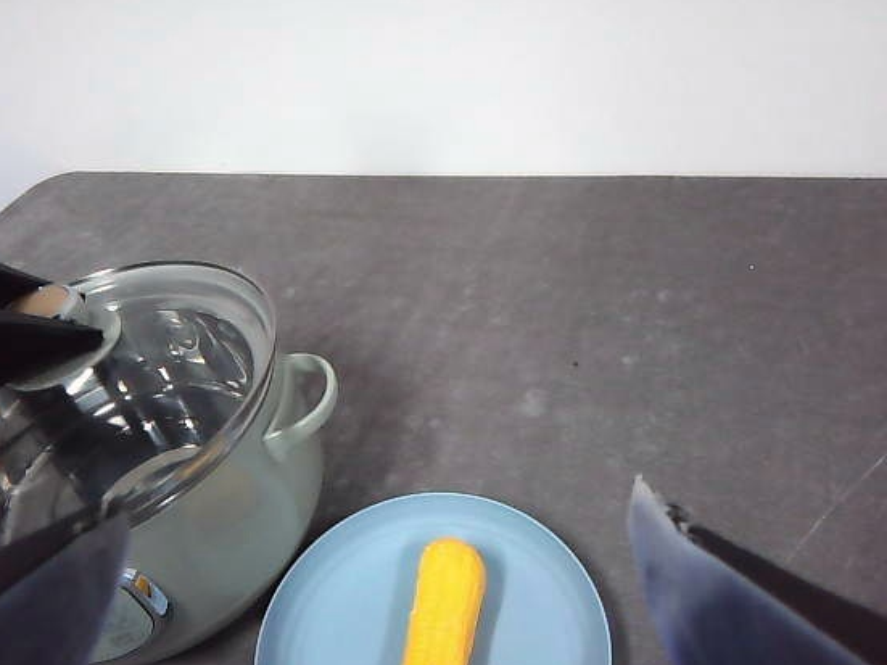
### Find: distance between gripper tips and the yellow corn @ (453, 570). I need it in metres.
0.301 m

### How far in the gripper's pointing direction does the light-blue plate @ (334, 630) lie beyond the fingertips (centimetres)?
24.1 cm

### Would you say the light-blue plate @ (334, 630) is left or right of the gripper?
left

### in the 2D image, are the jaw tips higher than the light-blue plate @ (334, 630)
yes

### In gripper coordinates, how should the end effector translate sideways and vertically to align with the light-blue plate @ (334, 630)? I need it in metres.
left: 0.030 m / down: 0.233 m

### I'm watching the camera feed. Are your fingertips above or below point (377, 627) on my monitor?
above

